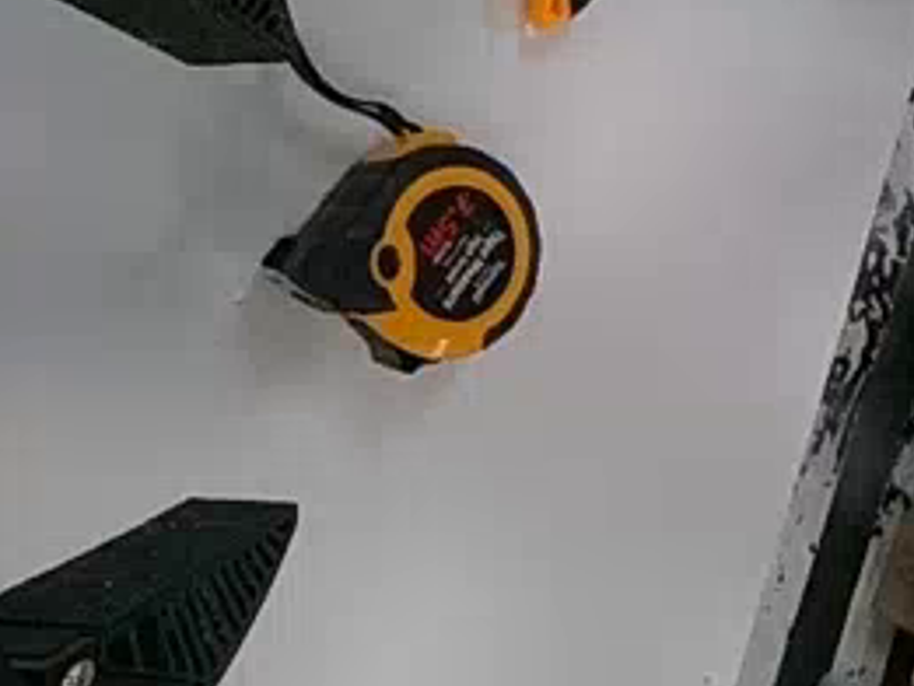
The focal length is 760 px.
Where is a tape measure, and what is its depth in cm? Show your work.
Position in the image: (411, 253)
Endpoints: (344, 177), (500, 333)
Apparent size = √((500 - 344)² + (333 - 177)²) = 221 px
Actual size ≈ 7.6 cm
Depth = focal length · actual size / apparent size = 760 · 7.6 / 221 = 26.1 cm
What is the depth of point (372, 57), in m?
0.275
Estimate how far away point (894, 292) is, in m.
2.300
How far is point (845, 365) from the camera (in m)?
2.123
